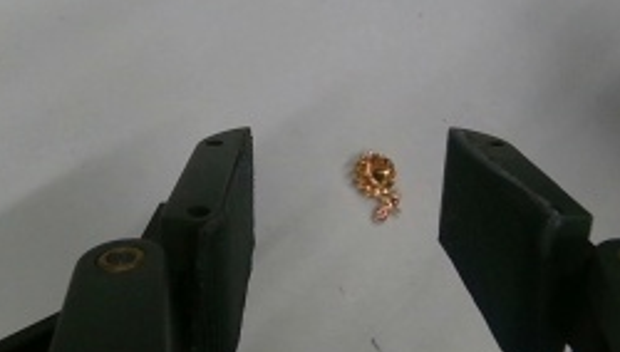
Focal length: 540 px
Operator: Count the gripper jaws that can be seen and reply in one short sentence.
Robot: There are two gripper jaws in view.
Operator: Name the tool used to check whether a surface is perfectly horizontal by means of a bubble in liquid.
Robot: A spirit level
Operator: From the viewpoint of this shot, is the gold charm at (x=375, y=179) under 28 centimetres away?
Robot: yes
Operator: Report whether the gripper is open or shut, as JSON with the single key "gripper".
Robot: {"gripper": "open"}
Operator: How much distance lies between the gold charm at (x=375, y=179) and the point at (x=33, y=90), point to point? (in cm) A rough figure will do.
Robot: approx. 10 centimetres
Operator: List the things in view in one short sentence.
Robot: A small shiny gold ornament lies on a pale surface between two dark gripper jaws.
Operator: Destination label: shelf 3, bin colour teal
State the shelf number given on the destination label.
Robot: Shelf 3
